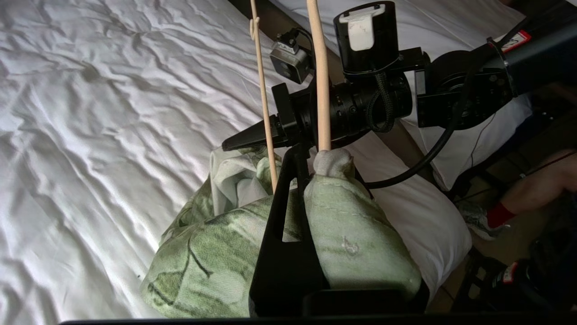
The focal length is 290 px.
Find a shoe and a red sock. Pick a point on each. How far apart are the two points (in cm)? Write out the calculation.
Shoe: pixel (473, 213), depth ~ 135.6 cm
Red sock: pixel (499, 215), depth ~ 128.0 cm
Difference across the image ~ 6.7 cm
Depth difference = 135.6 - 128.0 = 7.6 cm
Distance = sqrt(difference across the image**2 + depth difference**2) = sqrt(6.7**2 + 7.6**2) = 10.1 cm
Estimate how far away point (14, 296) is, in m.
0.349
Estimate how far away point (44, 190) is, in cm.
42.2
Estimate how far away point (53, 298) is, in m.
0.357
